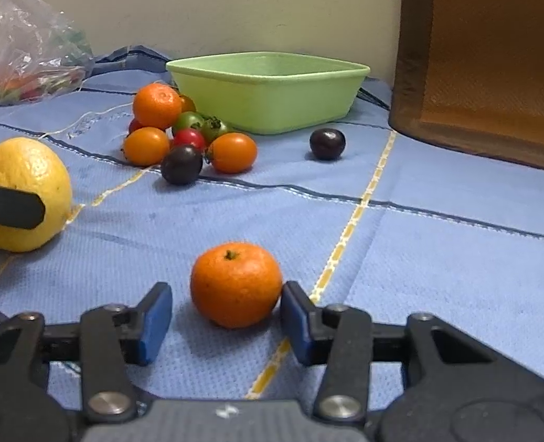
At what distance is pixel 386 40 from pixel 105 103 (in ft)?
1.091

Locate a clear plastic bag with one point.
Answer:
[19,40]

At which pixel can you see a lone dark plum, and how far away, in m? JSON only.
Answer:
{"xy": [328, 143], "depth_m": 0.279}

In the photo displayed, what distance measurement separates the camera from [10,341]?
7.0cm

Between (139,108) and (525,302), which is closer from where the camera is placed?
(525,302)

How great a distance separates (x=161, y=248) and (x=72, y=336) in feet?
0.383

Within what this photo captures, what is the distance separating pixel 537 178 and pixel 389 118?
0.162 meters

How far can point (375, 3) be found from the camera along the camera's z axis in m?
0.378

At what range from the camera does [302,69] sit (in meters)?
0.418

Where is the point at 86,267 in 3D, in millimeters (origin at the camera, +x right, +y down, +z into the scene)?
(-93, 24, 181)

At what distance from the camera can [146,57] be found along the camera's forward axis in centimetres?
50.9

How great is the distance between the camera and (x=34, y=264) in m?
0.179

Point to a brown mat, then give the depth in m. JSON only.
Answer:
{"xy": [523, 34], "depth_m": 0.307}

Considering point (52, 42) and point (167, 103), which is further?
point (52, 42)

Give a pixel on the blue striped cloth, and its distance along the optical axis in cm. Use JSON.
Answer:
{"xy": [469, 282], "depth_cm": 17.6}

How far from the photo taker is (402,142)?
12.76 inches

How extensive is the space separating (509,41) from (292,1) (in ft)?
0.828

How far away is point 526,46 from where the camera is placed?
1.025 ft

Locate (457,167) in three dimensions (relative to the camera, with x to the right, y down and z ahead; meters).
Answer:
(0.149, -0.040, 0.285)

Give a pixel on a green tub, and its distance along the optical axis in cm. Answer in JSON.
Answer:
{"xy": [270, 107], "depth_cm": 30.8}

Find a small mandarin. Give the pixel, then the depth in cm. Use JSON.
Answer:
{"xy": [235, 284], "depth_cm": 12.5}

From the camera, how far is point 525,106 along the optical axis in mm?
341

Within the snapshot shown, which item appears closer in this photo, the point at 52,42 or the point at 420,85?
the point at 420,85
